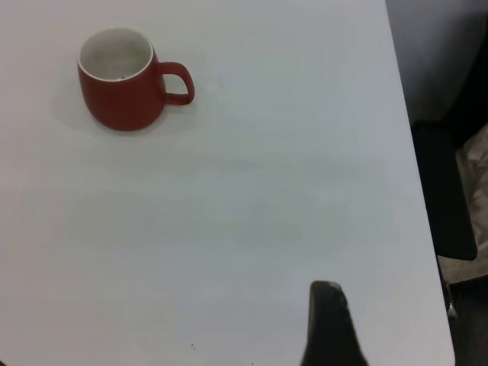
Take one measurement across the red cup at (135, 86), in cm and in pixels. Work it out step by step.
True span ~ 11.2 cm
Edges: (105, 30), (154, 120)
Apparent span = sqrt((154 - 105)**2 + (120 - 30)**2) = 102 px
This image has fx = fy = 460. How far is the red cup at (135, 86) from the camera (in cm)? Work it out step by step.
Depth = focal length * true span / apparent span = 460 * 11.2 / 102 = 50.5 cm
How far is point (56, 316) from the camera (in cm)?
44.4
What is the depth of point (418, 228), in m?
0.51
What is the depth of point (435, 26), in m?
0.89
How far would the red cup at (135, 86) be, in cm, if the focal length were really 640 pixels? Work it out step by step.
Depth = focal length * true span / apparent span = 640 * 11.2 / 102 = 70.3 cm
